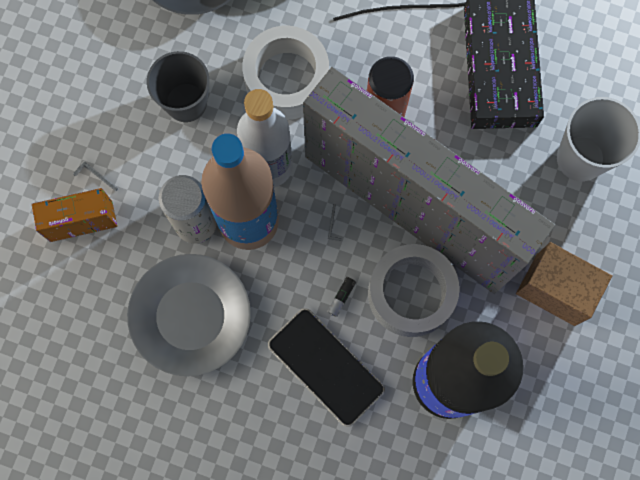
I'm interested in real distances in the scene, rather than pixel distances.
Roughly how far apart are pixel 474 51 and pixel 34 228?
0.599 meters

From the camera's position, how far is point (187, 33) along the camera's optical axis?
1297 mm

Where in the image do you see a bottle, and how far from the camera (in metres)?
(468,371), 0.928 metres

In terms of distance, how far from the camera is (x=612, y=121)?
1203 mm

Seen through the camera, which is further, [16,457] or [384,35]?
[384,35]

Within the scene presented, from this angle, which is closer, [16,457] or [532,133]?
[16,457]

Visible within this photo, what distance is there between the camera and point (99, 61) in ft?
4.229

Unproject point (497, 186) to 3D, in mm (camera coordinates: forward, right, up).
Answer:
(1044, 188, 57)

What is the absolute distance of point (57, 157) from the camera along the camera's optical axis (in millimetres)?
1261

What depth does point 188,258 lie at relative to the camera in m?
1.215

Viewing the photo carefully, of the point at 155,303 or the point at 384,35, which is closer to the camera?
the point at 155,303

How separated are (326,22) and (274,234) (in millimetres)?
295

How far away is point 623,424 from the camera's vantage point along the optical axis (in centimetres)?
119.1

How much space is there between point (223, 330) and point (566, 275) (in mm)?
416

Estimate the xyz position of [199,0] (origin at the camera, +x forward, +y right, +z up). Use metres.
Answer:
(1.303, -0.159, 0.316)

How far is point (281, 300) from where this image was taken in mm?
1223

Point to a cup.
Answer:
(179, 85)

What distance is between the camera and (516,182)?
1.255m

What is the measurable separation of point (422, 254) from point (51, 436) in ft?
1.632
